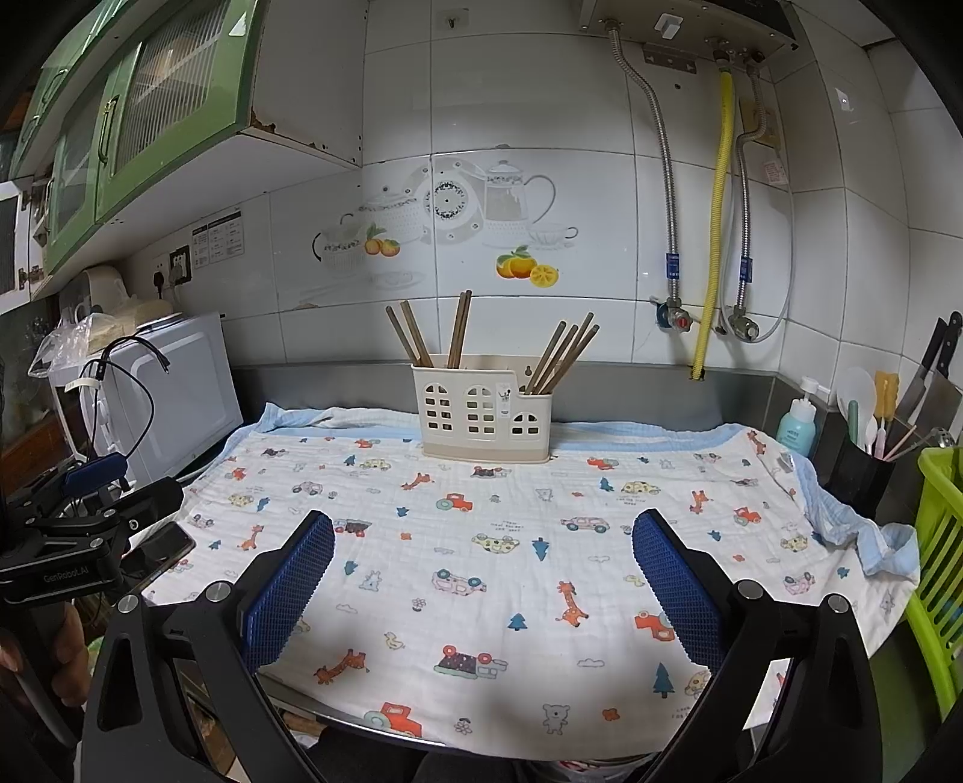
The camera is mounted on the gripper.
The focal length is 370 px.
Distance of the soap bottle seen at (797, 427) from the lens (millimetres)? 416mm.
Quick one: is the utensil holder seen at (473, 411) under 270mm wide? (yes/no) Yes.
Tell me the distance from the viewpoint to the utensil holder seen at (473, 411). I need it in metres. 0.516m.
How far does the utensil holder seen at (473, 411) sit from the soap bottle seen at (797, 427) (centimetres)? 51.1cm.
